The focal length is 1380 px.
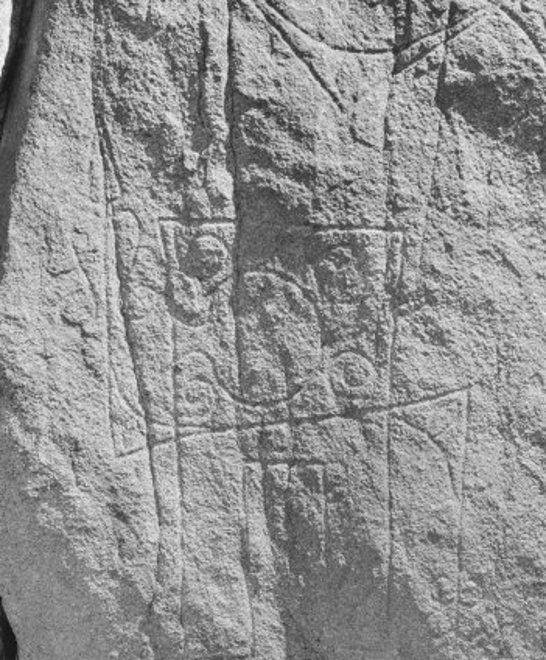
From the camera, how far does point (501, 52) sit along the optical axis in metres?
2.01

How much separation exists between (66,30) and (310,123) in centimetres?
39

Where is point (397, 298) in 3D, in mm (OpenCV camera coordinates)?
(192, -49, 2117)

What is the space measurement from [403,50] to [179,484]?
2.50ft

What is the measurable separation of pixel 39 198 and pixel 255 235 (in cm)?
33

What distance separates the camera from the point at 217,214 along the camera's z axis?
2.10 meters

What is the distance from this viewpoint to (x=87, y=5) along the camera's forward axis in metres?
2.04

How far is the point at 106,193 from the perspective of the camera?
2.10m

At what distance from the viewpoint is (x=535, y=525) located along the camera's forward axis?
2178mm

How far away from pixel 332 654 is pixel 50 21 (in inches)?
43.3

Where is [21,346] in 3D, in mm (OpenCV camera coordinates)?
(-382, 24, 2117)

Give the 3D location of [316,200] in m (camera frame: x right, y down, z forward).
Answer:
(0.07, -0.20, 2.08)

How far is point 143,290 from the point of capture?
2.13 meters

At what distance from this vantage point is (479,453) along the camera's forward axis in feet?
7.09

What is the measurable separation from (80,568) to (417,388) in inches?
23.7

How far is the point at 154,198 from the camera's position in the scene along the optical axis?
6.90ft

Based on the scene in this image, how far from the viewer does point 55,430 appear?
7.06 feet

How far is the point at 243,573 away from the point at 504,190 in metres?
0.74
